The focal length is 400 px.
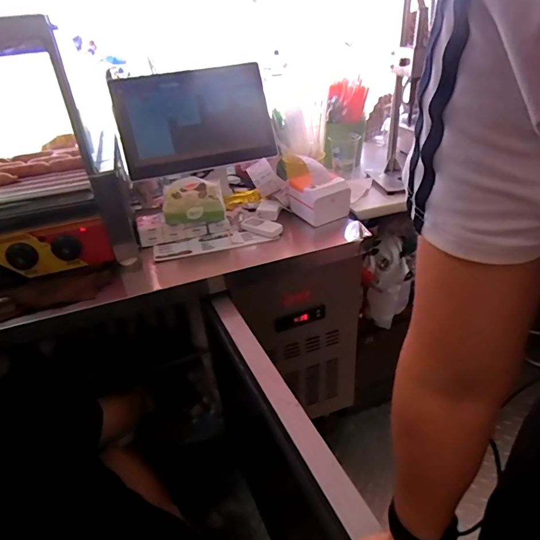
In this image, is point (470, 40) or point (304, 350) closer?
point (470, 40)

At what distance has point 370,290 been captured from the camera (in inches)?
44.95

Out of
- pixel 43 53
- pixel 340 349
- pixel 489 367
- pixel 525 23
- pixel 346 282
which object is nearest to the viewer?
pixel 525 23

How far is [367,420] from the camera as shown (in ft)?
4.584

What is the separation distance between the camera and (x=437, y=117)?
0.208 m

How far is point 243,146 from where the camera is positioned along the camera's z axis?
1.052 metres

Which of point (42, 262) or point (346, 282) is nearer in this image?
point (42, 262)

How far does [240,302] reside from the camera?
2.957ft

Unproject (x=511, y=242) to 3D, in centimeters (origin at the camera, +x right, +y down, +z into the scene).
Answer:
(13.2, -1.5, 21.9)

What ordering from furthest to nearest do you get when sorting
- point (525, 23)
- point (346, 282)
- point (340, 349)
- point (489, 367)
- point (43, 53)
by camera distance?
1. point (340, 349)
2. point (346, 282)
3. point (43, 53)
4. point (489, 367)
5. point (525, 23)

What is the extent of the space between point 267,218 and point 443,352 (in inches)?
30.17

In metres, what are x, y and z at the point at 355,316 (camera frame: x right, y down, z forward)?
(0.232, 0.126, 1.084)

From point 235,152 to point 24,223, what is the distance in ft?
1.685

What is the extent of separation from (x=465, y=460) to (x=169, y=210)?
2.469 ft

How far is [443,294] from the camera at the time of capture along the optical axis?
0.262 metres

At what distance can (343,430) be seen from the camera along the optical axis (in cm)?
137.9

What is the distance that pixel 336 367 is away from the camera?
115.3 cm

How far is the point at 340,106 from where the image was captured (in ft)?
3.784

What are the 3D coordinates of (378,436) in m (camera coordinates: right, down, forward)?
(0.370, 0.567, 1.364)

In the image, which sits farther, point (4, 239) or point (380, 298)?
point (380, 298)

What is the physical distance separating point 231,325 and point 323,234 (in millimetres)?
316

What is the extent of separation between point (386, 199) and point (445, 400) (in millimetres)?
842

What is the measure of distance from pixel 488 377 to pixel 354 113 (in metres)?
1.019
